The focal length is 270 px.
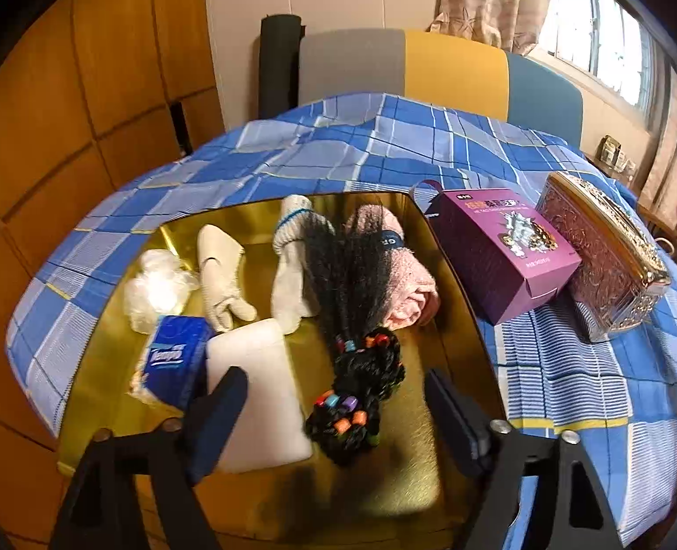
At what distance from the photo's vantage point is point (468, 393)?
13.5cm

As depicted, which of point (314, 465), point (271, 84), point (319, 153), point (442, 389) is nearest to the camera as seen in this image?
point (442, 389)

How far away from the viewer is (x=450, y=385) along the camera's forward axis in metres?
0.088

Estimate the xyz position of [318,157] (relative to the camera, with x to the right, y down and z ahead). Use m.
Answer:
(-0.036, -0.215, 0.457)

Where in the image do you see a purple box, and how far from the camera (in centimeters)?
(504,252), 17.2 centimeters

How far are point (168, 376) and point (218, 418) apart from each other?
10.8cm

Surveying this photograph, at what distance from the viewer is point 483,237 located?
19.1 cm

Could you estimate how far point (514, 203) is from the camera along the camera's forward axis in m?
0.225

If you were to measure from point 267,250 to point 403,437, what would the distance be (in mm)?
218

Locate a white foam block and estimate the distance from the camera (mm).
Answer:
[259,384], 150 mm

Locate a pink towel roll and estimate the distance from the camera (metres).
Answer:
(410, 292), 0.172 metres

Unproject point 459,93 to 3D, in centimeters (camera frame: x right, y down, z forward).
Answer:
(41.4, -63.6, 70.4)

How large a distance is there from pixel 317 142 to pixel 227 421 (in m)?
0.534

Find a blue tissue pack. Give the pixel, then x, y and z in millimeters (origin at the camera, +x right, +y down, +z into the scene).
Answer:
[175,363], at (-113, 59, 155)

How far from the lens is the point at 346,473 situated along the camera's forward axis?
12.7cm

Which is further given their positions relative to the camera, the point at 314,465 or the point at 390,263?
the point at 390,263

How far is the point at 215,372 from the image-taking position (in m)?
0.157

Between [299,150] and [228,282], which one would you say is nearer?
[228,282]

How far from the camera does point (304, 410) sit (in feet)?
0.511

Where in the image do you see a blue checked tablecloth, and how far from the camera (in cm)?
(337, 138), 50.4 cm

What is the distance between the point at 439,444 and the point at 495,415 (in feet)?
0.168

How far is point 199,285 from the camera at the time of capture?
9.16 inches
